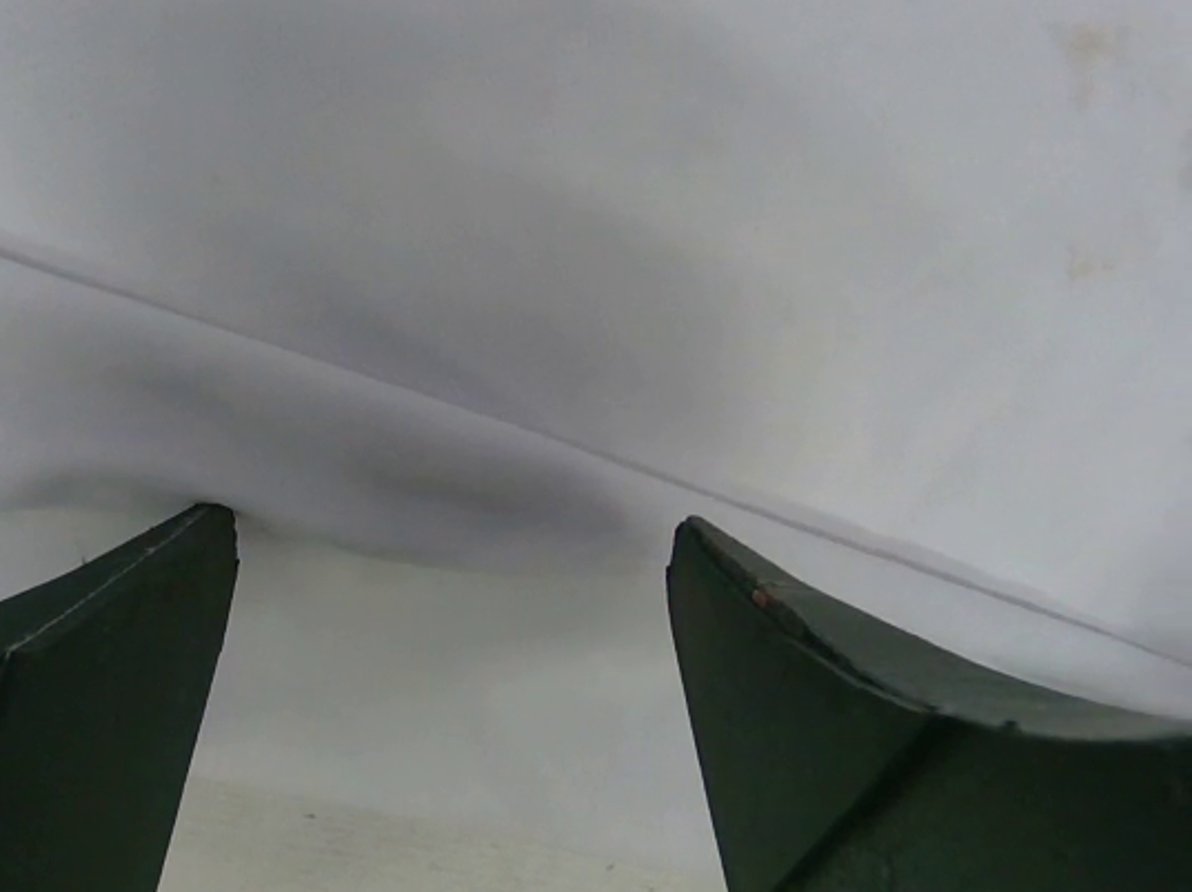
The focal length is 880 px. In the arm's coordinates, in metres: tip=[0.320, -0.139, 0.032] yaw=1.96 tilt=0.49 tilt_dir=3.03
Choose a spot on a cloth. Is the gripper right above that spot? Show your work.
Cloth: at (504, 176)
Spot straight below the gripper: (427, 478)
Gap right in the image ≈ 0.014 m
Gap up in the image ≈ 0.056 m
Image right, in the arm's axes = (cos(yaw), sin(yaw)) = (cos(1.96), sin(1.96)) = (-0.379, 0.925)
Image up, in the arm's axes = (-sin(yaw), cos(yaw)) = (-0.925, -0.379)
Move = gap right × image right + gap up × image up = 0.014 × (-0.379, 0.925) + 0.056 × (-0.925, -0.379) = (-0.057, -0.008) m
Target = tip + move = (0.320, -0.139) + (-0.057, -0.008) = (0.263, -0.147) m
Length of the move = √((-0.057)² + (-0.008)²) = 0.058 m
Lined up (within 0.02 m)? 0.058 ≥ 0.02, so no
